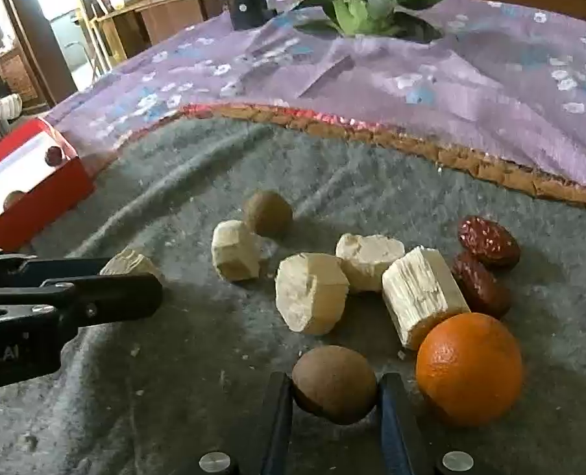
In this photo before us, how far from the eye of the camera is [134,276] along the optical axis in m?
0.155

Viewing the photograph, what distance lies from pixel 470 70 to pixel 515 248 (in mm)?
196

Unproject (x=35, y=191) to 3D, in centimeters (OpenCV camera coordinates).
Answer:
(-17.8, -3.7, 23.5)

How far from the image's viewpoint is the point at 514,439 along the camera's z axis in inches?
4.07

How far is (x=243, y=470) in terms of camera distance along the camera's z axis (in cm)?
7.0

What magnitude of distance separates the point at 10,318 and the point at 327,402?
9.2cm

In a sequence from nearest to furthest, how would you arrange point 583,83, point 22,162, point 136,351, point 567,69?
1. point 136,351
2. point 583,83
3. point 567,69
4. point 22,162

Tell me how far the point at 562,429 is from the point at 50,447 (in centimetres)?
20.2

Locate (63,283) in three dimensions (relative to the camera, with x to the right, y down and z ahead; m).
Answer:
(-0.082, 0.014, 0.126)

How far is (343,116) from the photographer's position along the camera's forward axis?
0.838 feet

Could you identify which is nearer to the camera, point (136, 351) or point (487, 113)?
point (136, 351)

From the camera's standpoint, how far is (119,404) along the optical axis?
0.142 m

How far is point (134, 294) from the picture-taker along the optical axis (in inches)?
5.99

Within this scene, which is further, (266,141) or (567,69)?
(567,69)

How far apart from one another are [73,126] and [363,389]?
0.458m

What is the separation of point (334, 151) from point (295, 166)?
0.024 meters

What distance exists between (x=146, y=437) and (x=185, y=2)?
169.5 cm

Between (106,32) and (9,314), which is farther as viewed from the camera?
(106,32)

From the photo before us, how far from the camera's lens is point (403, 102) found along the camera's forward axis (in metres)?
0.264

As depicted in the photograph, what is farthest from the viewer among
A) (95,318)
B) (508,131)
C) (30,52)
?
(30,52)

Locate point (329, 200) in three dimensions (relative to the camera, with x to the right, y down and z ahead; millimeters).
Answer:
(19, -19, 202)

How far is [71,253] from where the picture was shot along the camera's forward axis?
21.8 cm

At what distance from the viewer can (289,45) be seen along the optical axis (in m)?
0.429
